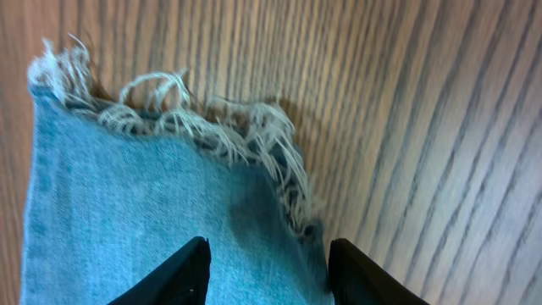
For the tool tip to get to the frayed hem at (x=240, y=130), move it 0.01 m left, 0.03 m up and 0.03 m forward.
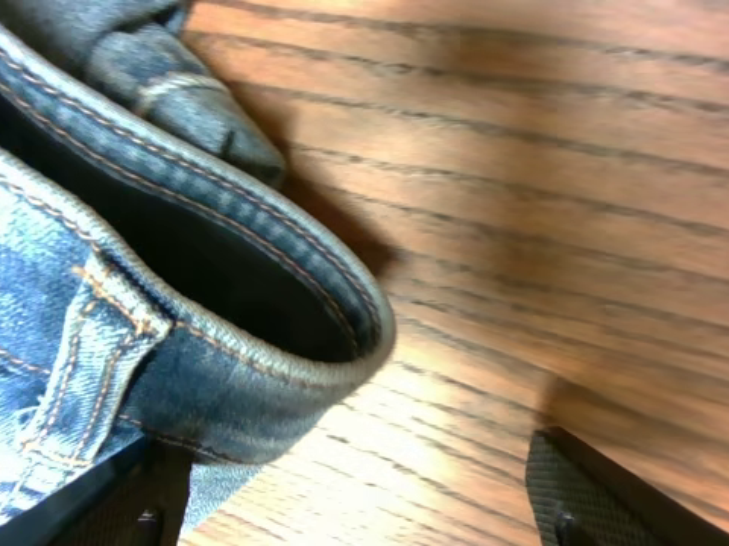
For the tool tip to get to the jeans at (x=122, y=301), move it 0.03 m left, 0.04 m up and 0.01 m back.
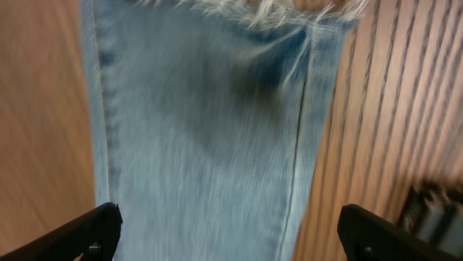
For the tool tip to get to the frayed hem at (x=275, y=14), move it 0.02 m right, 0.07 m up and 0.05 m forward.
